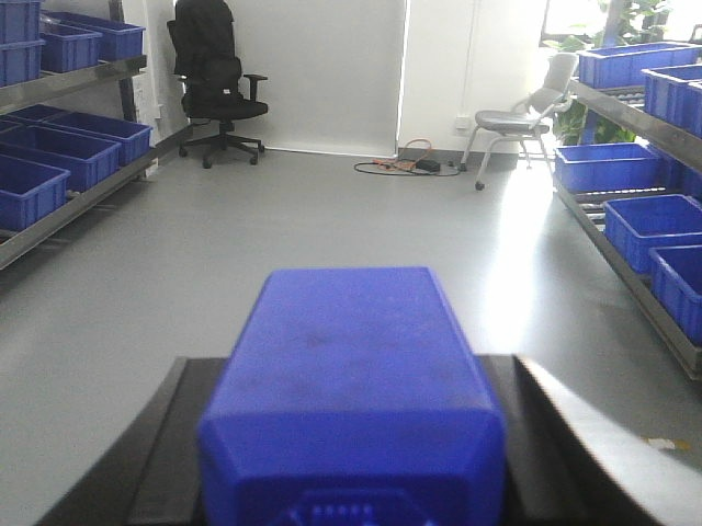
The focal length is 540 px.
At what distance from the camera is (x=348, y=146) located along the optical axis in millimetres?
3919

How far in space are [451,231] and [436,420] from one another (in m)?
2.703

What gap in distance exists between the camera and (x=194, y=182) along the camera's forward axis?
10.985 feet

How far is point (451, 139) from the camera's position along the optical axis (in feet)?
12.340

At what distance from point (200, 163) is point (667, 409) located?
3068 millimetres

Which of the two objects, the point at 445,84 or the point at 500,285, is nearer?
the point at 500,285

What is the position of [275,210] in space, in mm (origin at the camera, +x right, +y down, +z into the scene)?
(-398, -180, 2933)

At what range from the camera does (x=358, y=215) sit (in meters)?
2.913

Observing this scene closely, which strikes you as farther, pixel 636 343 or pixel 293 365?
pixel 636 343

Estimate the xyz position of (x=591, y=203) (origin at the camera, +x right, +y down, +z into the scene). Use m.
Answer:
(1.181, -0.199, 2.663)

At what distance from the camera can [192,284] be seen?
85.32 inches

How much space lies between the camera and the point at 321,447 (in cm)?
7.0

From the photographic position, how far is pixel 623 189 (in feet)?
8.920

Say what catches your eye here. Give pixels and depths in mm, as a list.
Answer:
- blue block (351, 318): 100 mm

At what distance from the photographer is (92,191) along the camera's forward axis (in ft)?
8.392

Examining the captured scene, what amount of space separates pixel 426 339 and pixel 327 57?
385.5 centimetres

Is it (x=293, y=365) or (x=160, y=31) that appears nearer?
(x=293, y=365)

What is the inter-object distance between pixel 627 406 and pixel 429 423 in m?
1.758
